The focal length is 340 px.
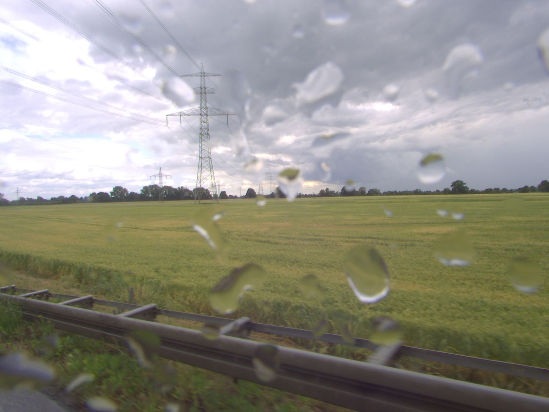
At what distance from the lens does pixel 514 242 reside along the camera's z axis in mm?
16847

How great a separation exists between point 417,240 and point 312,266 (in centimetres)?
931

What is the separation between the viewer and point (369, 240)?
19228 millimetres

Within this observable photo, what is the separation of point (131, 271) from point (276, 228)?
58.9 ft

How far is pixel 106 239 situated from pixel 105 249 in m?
5.67

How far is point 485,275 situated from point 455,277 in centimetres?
93

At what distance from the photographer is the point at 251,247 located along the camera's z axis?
17.3m

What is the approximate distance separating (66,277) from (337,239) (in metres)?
13.6

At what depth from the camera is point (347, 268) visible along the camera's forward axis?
11648 mm

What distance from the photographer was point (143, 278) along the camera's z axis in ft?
34.7

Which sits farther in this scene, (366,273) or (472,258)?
(472,258)

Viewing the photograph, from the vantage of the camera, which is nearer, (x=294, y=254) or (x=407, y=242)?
(x=294, y=254)

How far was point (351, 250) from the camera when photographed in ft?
51.0

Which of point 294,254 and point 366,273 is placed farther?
point 294,254

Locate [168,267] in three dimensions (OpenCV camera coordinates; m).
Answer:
(-3.71, 2.10, 12.04)

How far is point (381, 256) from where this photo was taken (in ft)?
45.0

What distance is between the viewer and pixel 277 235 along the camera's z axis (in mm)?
22397

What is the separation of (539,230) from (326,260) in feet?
62.4

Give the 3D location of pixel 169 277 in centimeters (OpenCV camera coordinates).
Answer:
(-316, 210, 1039)

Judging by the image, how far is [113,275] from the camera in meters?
10.9

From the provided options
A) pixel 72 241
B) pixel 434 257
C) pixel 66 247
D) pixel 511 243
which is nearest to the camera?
pixel 434 257

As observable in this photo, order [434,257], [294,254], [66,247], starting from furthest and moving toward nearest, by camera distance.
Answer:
[66,247]
[294,254]
[434,257]

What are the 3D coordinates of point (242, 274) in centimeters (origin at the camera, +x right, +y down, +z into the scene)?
(-99, 208, 1064)
